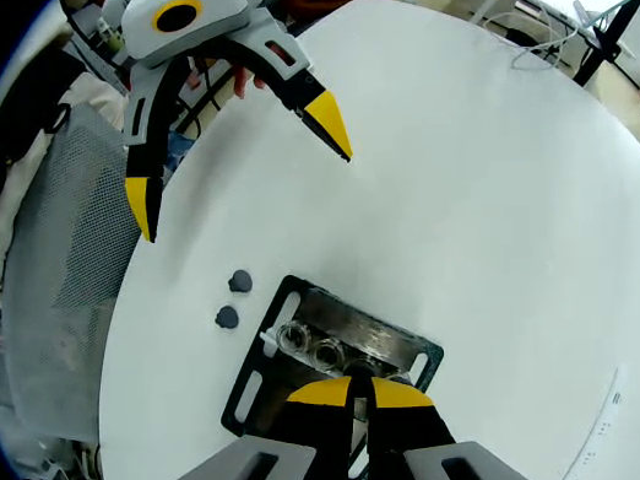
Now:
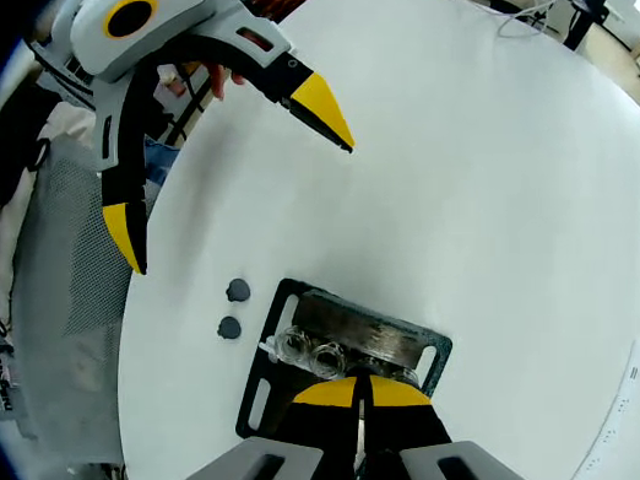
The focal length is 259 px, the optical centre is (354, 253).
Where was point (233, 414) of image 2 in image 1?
[220, 406]
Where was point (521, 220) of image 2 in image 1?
[515, 240]
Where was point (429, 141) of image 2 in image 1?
[435, 159]
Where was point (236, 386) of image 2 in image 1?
[226, 377]
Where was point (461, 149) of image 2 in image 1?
[464, 169]
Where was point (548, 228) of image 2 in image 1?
[540, 250]
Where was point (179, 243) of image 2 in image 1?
[183, 231]
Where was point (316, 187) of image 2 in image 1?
[326, 191]
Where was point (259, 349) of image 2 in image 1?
[257, 340]
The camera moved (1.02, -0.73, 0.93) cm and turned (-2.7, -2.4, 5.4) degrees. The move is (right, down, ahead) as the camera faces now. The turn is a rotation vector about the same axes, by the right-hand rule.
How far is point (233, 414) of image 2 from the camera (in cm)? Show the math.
Match in image 1: (220, 406)
Lens distortion: too large to triangulate
Depth ≈ 18.1 cm
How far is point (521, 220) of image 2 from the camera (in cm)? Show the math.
Match in image 1: (515, 240)
Lens distortion: too large to triangulate
Depth ≈ 18.9 cm
